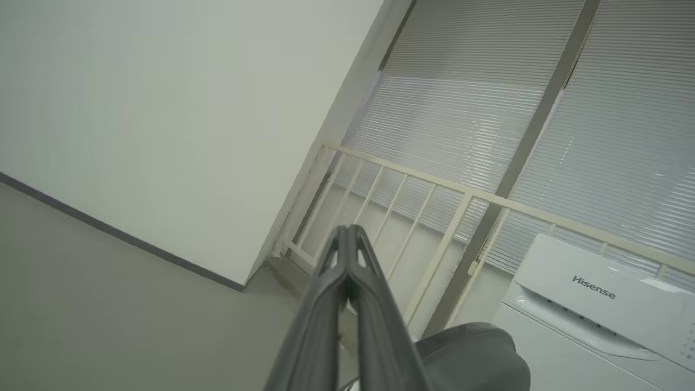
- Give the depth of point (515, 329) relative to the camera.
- 0.426 m
